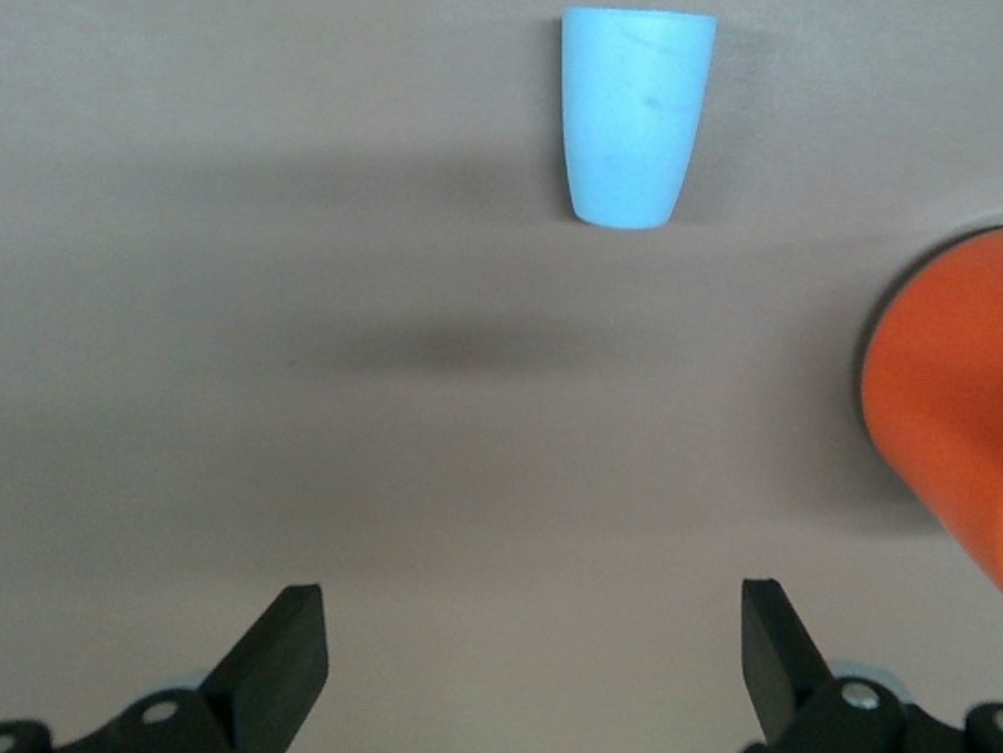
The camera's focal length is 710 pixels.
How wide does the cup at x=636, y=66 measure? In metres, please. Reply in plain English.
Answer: The physical width of the cup at x=636, y=66 comes out to 0.067 metres.
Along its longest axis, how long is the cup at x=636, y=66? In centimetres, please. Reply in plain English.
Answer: A ruler laid along the cup at x=636, y=66 would read about 10.5 centimetres.
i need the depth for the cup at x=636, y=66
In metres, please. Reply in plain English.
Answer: Relative to the camera, the cup at x=636, y=66 sits at a depth of 0.327 metres.
